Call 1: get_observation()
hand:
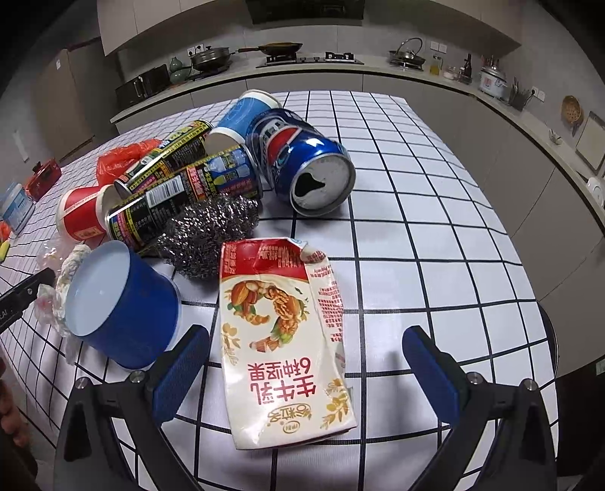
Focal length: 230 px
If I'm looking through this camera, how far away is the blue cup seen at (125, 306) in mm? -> 92 mm or so.
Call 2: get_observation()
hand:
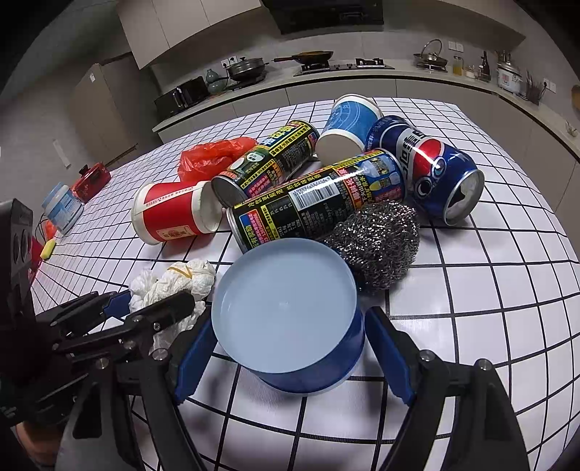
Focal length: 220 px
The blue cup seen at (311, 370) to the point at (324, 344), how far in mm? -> Around 13 mm, point to point.
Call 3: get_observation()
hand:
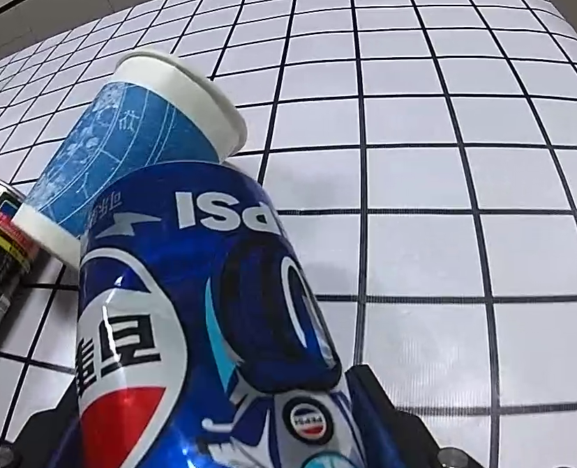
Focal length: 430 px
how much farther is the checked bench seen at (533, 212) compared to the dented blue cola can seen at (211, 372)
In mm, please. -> 72 mm farther.
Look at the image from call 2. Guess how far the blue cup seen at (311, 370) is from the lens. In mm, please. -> The blue cup seen at (311, 370) sits about 80 mm away.
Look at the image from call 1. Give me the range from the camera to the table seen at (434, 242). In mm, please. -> Roughly 160 mm from the viewpoint.
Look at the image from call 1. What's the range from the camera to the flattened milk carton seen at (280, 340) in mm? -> About 97 mm from the camera.
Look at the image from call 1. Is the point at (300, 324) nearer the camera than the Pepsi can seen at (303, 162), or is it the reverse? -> That would be the point at (300, 324).
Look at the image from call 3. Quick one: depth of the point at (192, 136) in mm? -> Maybe 138 mm.
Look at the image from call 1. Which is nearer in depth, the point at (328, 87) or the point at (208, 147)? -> Looks like the point at (208, 147).
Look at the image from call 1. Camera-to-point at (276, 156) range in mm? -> Maybe 151 mm.
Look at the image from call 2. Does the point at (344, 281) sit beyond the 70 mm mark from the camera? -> Yep.
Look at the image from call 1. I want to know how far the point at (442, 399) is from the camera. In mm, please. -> 64 mm or so.
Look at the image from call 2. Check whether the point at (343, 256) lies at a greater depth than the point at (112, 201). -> Nope.
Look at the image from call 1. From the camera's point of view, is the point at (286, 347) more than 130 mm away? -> Nope.
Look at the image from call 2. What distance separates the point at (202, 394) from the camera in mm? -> That's 111 mm.
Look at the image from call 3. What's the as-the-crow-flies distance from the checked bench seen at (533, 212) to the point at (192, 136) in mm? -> approx 130 mm
